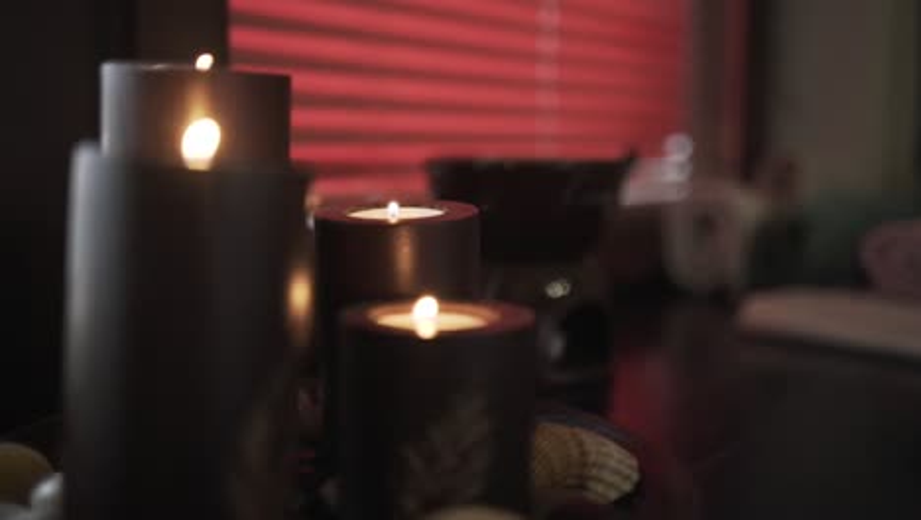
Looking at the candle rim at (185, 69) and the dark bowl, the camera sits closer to the candle rim.
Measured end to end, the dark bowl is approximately 119 mm.
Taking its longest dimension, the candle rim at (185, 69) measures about 77 mm.
